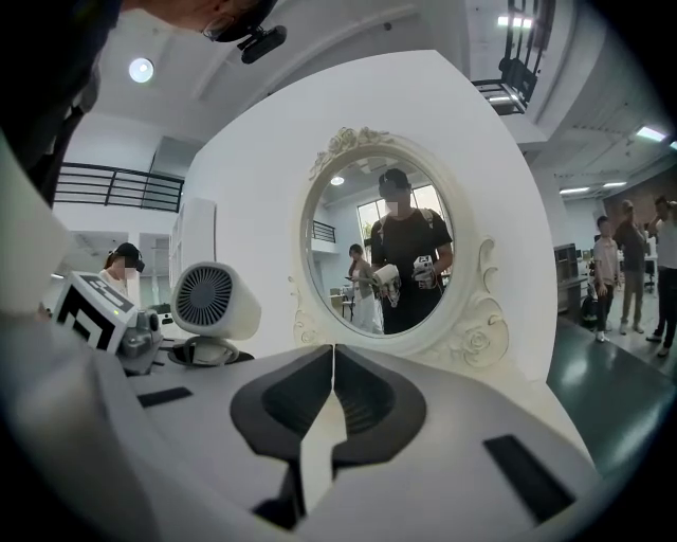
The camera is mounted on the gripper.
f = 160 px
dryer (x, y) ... (213,301)
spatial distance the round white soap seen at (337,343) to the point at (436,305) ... No round white soap visible
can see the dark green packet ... NO
